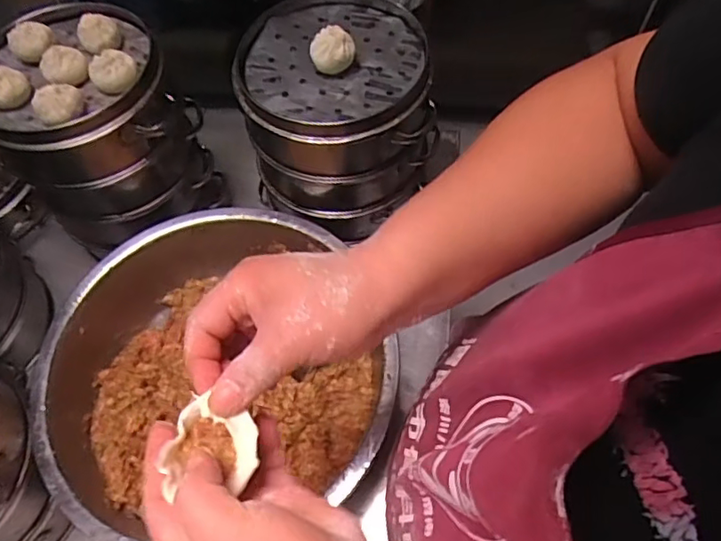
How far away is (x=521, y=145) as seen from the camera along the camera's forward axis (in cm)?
33.6

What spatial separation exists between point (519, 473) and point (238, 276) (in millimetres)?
177

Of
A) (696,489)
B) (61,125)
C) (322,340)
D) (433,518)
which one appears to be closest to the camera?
(696,489)

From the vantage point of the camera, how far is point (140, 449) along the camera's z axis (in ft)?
1.829

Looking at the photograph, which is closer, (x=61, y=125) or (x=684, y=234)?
(x=684, y=234)

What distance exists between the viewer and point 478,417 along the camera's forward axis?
1.047 feet

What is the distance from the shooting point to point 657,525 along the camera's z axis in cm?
21.2

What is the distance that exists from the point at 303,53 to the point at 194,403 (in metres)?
0.394

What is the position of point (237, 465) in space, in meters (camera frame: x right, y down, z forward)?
(-0.064, 0.101, 0.293)

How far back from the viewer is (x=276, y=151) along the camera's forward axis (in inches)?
23.55

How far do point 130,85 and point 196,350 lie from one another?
366 mm

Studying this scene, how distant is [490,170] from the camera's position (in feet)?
1.108

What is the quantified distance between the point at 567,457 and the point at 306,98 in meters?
0.450

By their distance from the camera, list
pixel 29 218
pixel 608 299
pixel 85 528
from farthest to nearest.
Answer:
pixel 29 218 → pixel 85 528 → pixel 608 299

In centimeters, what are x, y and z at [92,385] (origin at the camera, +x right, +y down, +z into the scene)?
(-29.0, 12.4, 60.7)

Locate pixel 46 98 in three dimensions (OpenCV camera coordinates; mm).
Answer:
(-292, -160, 520)

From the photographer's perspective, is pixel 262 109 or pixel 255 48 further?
pixel 255 48

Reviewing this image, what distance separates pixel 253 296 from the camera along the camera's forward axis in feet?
0.990

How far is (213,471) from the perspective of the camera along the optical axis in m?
0.266

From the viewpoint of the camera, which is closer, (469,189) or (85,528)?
(469,189)

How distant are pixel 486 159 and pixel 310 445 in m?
0.358

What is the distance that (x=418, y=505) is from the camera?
1.121 ft

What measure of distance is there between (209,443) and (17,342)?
1.653 ft
